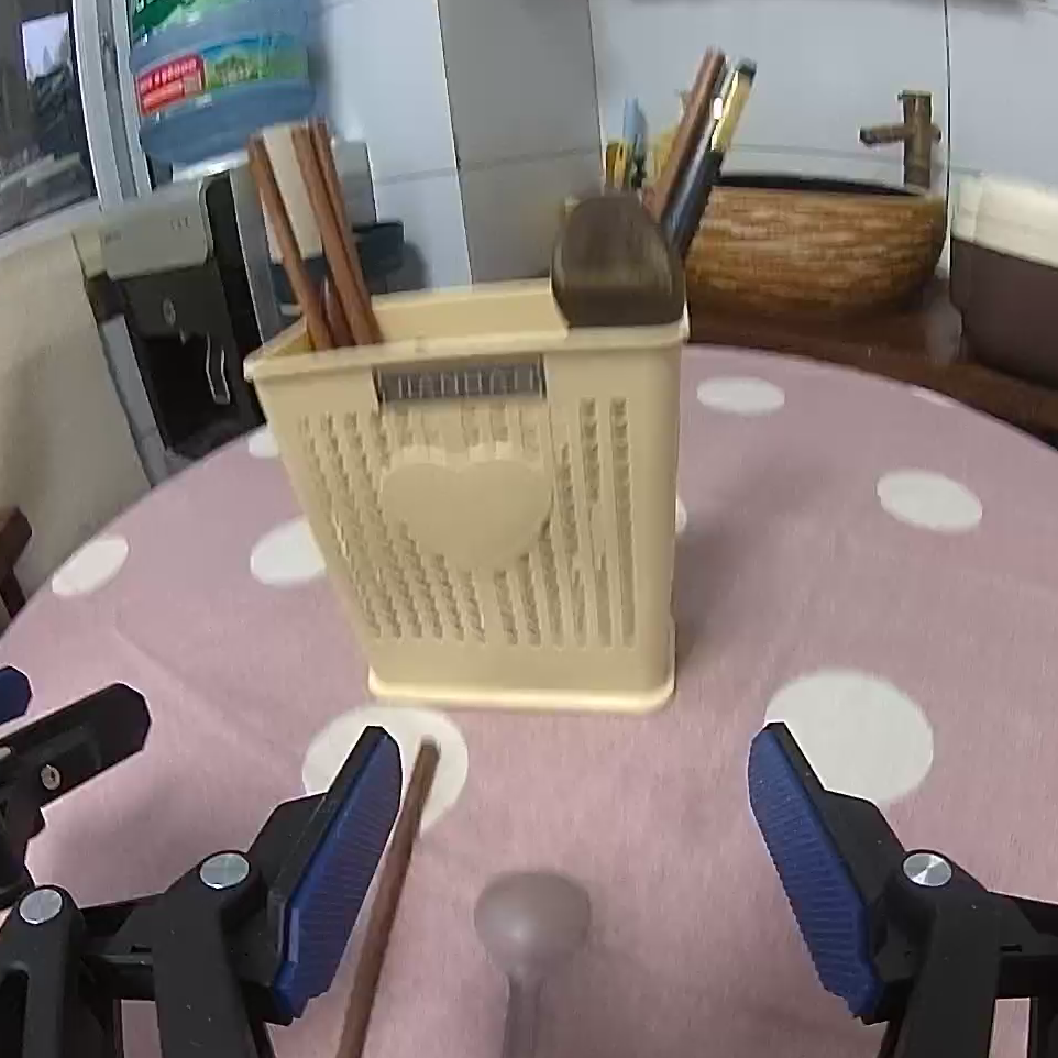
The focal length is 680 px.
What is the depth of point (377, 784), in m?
0.10
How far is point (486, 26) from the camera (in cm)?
72.0
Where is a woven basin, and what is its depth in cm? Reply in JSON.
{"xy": [802, 246], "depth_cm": 61.8}
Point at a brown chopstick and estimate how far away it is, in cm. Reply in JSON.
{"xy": [367, 971], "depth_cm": 18.5}
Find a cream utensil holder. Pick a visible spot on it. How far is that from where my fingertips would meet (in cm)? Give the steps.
Where the fingertips would meet: pixel (579, 748), depth ≈ 12.9 cm
Cream utensil holder: pixel (484, 465), depth ≈ 21.1 cm
Ahead = object depth − fingertip depth = 21.1 − 12.9 = 8.2 cm
Right of the fingertips ≈ -2.9 cm
Down from the fingertips ≈ -6.7 cm
Distance = √(ahead² + right² + down²) = √(8.2² + (-2.9)² + (-6.7)²) = 11.0 cm
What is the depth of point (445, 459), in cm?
21.1
